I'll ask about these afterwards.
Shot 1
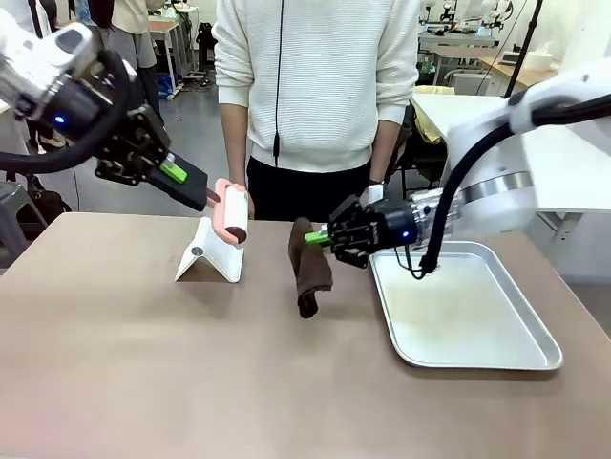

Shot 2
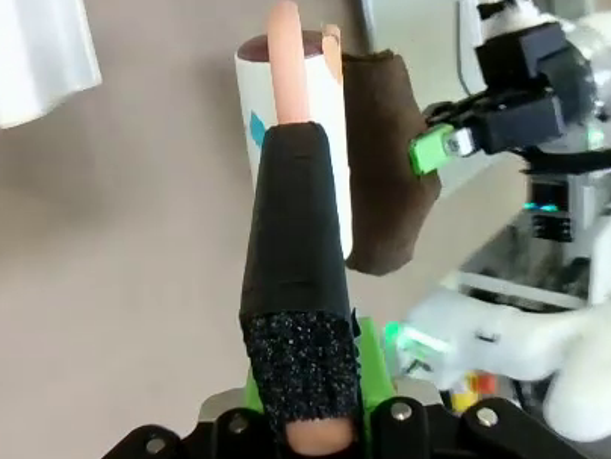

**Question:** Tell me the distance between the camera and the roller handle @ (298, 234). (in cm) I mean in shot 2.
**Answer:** 11.5 centimetres

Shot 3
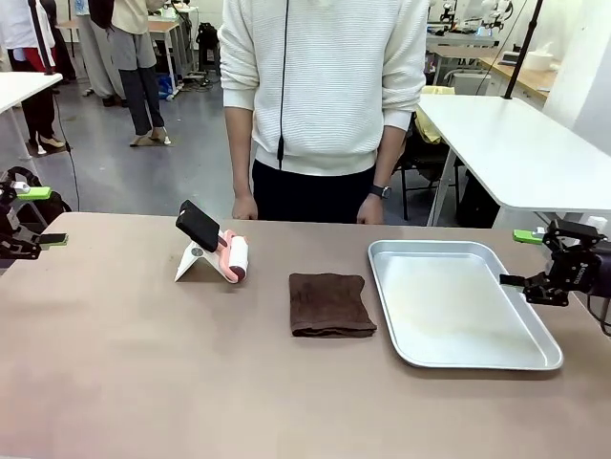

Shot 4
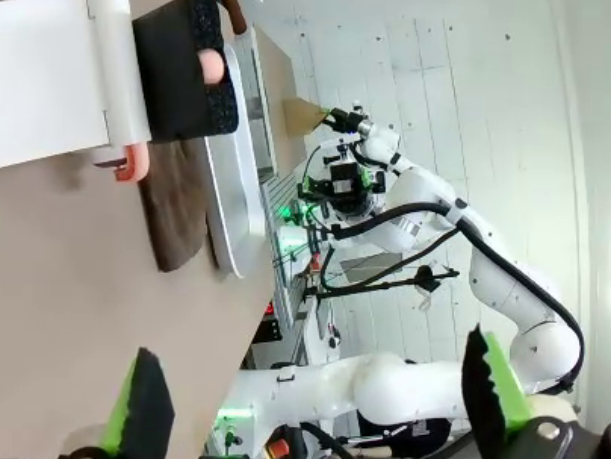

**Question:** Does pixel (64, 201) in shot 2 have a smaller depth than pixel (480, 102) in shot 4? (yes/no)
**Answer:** yes

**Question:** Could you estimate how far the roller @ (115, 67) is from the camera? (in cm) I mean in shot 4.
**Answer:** 31.2 centimetres

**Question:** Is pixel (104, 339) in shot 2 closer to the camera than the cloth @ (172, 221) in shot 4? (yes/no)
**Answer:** yes

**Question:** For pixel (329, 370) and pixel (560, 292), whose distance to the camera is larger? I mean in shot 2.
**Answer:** pixel (560, 292)

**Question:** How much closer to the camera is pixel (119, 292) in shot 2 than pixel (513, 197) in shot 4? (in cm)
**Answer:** 362.4 centimetres

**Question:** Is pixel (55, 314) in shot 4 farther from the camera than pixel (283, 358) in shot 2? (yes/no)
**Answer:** yes

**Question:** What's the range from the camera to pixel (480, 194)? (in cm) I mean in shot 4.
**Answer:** 406.5 centimetres

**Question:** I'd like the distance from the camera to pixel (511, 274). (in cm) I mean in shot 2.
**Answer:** 232.8 centimetres

